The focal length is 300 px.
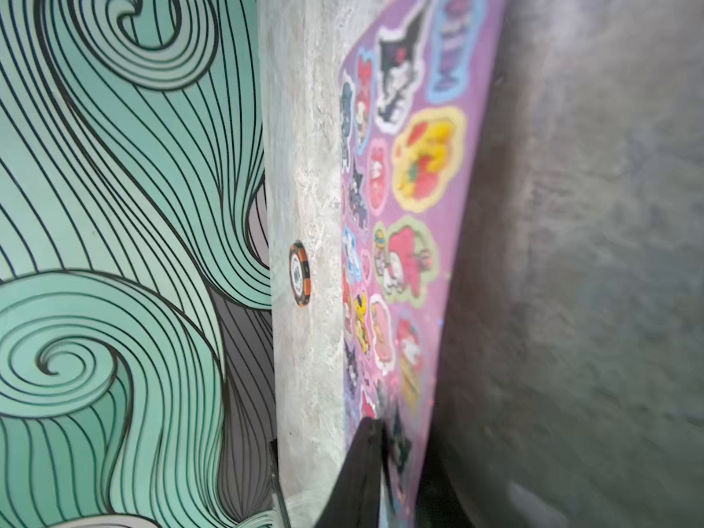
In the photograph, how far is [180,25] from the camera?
279 mm

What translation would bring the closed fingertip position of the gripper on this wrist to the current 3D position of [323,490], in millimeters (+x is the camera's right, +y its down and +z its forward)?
(-31, 104, 126)

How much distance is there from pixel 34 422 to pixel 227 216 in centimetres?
25.7

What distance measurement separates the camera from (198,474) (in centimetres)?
41.9

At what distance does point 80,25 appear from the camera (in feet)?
0.85

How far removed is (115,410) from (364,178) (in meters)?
0.41

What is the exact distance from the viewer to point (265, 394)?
42.3cm

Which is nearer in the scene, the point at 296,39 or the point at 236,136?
the point at 296,39

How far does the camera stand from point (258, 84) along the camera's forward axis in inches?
12.26

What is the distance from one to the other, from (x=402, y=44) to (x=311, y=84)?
113 millimetres

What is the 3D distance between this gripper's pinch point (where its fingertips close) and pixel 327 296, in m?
0.09

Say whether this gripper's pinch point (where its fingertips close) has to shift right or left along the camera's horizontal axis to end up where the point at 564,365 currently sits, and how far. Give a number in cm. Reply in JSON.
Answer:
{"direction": "right", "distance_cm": 2.6}

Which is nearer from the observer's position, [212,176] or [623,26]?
[623,26]

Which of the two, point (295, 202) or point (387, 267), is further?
point (295, 202)

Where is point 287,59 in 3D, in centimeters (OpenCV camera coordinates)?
(-4.0, -12.2, 19.5)

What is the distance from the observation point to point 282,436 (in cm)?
34.7

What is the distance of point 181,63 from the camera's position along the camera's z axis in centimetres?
28.7

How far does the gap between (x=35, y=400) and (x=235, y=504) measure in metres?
0.28

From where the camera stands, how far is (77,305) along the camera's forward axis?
0.31 meters

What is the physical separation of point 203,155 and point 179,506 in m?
0.42

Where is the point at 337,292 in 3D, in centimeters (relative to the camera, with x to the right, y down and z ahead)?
(-0.7, 1.4, 15.9)

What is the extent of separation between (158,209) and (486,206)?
33.8 cm

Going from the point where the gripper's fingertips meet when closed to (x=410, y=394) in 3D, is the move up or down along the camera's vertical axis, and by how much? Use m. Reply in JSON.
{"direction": "up", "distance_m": 0.018}

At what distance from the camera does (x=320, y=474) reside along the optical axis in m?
0.22

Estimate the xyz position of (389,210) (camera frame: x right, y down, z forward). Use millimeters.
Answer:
(10, -13, 78)

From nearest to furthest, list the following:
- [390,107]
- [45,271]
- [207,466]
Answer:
1. [390,107]
2. [45,271]
3. [207,466]

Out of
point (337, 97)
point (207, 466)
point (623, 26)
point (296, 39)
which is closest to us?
point (623, 26)
